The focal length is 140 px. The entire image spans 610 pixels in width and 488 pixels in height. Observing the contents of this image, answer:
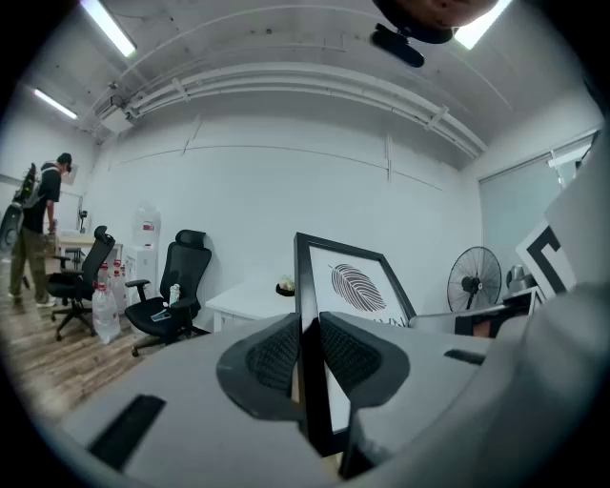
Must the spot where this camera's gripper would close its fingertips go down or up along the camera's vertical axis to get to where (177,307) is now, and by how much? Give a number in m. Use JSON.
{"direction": "down", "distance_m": 0.388}

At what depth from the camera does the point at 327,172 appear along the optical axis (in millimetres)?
1382

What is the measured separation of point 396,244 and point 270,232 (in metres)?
1.286

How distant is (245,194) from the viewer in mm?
1354

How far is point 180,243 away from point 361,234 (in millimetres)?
1843

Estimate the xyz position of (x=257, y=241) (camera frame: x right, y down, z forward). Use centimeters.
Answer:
(-46.2, -1.2, 133.9)

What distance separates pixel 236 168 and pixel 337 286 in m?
1.679

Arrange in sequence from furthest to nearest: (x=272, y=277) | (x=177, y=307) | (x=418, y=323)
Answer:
1. (x=272, y=277)
2. (x=177, y=307)
3. (x=418, y=323)

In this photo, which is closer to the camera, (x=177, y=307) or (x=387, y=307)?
(x=387, y=307)

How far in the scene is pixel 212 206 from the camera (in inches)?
52.85

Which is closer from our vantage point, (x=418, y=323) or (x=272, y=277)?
(x=418, y=323)

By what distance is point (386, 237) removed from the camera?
1.366 m

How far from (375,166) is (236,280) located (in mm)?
1897

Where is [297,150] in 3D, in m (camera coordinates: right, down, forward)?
(-0.088, -0.997, 1.389)

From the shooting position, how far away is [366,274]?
6.68 inches

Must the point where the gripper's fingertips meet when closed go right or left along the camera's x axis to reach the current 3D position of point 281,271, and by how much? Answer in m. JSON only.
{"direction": "left", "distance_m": 0.238}

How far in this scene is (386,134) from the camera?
1442 millimetres

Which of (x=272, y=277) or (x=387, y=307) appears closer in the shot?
(x=387, y=307)

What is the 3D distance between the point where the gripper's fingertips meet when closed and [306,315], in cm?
1.1

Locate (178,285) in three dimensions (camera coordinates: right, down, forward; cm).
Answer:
(-117.6, 39.5, 104.8)

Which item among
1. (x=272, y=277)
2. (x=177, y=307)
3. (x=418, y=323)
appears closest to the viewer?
(x=418, y=323)

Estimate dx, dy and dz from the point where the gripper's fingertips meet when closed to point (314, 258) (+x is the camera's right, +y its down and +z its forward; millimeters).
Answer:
(1, -36, 47)

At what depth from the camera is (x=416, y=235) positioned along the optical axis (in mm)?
1375

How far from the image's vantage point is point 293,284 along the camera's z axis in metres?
1.247

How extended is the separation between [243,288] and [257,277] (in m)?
0.231

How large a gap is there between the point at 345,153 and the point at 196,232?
5.847 ft

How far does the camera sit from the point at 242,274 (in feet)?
4.333
